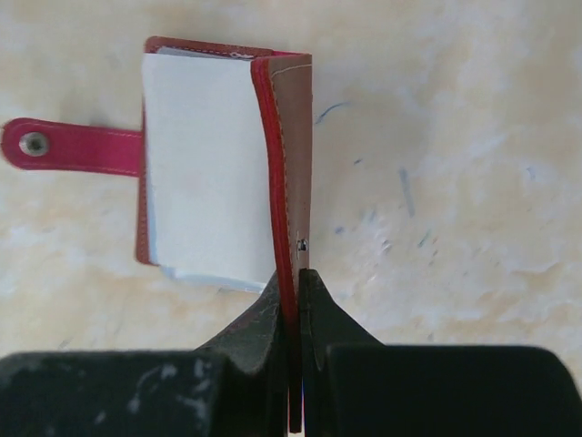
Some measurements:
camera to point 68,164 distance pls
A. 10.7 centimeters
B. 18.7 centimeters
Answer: B. 18.7 centimeters
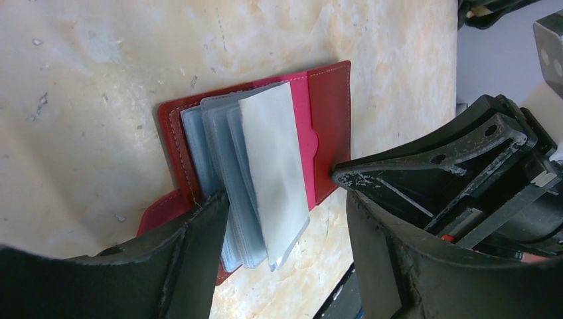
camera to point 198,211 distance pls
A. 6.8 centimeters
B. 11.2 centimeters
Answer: B. 11.2 centimeters
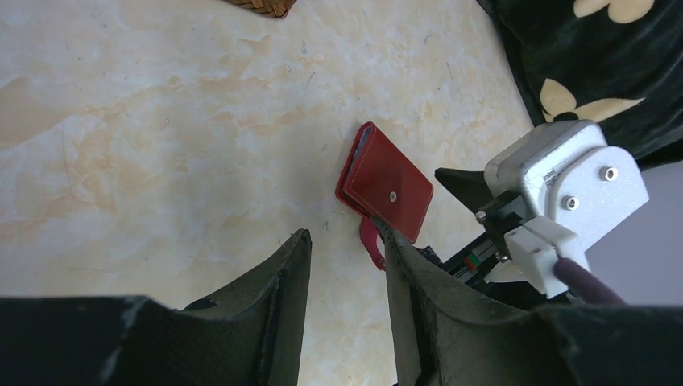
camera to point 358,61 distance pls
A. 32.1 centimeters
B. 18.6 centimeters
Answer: A. 32.1 centimeters
